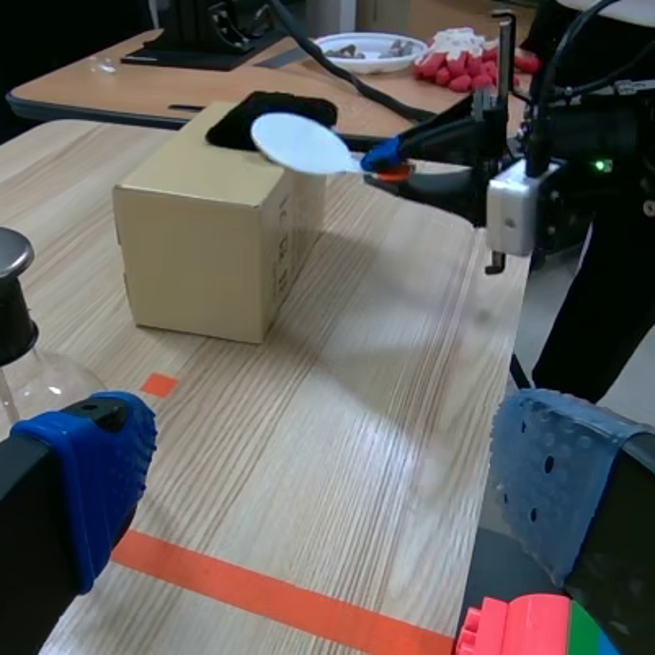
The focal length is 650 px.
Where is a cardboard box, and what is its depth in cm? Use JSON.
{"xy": [219, 226], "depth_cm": 39.2}
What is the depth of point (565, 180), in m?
0.365
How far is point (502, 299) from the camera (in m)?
0.476
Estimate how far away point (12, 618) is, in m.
0.091
